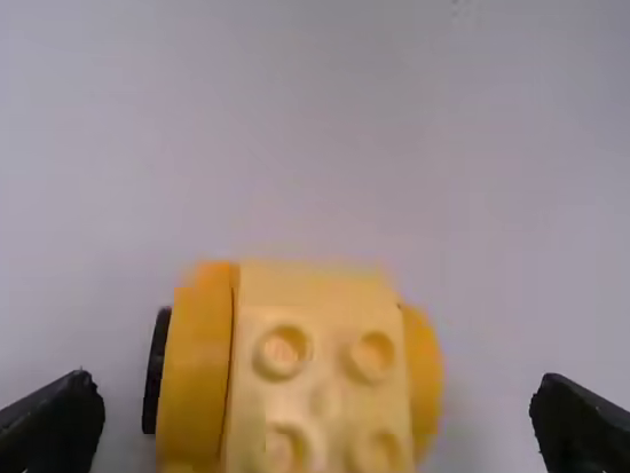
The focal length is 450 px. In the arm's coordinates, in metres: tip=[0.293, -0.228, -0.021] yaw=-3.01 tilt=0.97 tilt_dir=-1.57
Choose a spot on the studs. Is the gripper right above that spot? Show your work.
Studs: at (283, 351)
Going straight down, the gripper lands at: (314, 399)
Gap right in the picture ≈ -0.010 m
Gap up in the picture ≈ 0.004 m
Picture right, in the arm's axes = (cos(yaw), sin(yaw)) = (cos(-3.01), sin(-3.01)) = (-0.991, -0.131)
Picture up, in the arm's axes = (-sin(yaw), cos(yaw)) = (0.131, -0.991)
Move = gap right × picture right + gap up × picture up = -0.010 × (-0.991, -0.131) + 0.004 × (0.131, -0.991) = (0.010, -0.003) m
Target = tip + move = (0.293, -0.228) + (0.010, -0.003) = (0.303, -0.231) m
Length of the move = √(0.010² + (-0.003)²) = 0.010 m
Lined up (within 0.02 m)? 0.010 < 0.02, so yes
